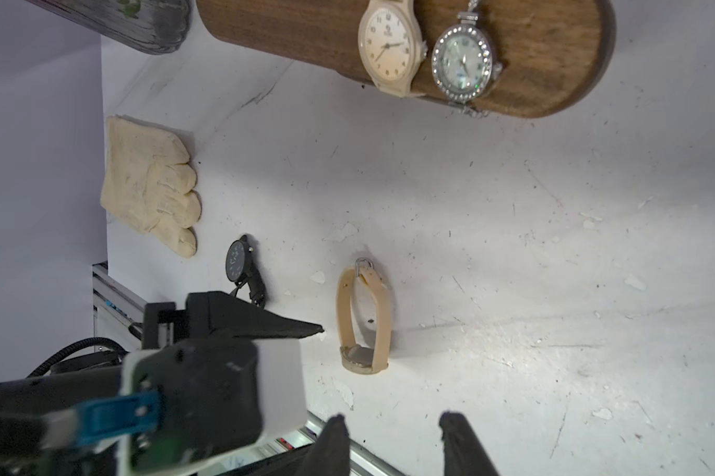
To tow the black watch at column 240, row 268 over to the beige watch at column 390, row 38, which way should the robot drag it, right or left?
Right.

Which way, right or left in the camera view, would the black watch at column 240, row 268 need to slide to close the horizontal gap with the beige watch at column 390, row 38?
Right.

